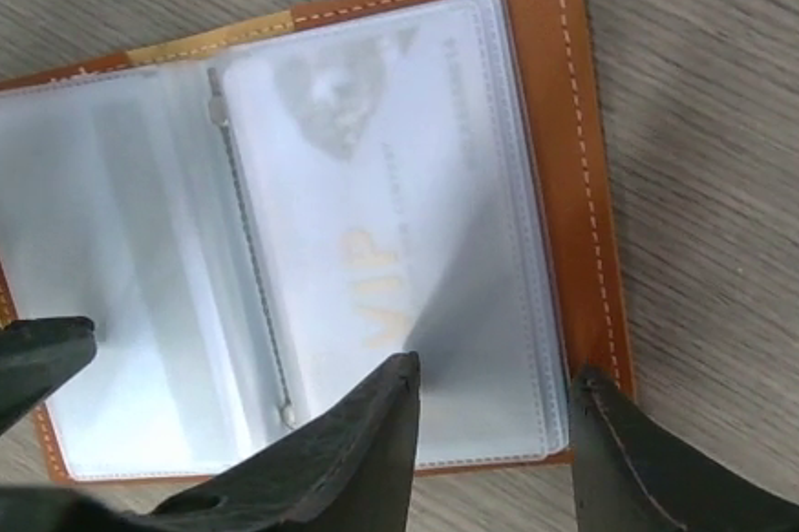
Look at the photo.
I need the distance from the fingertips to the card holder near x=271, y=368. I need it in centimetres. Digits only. 5.1
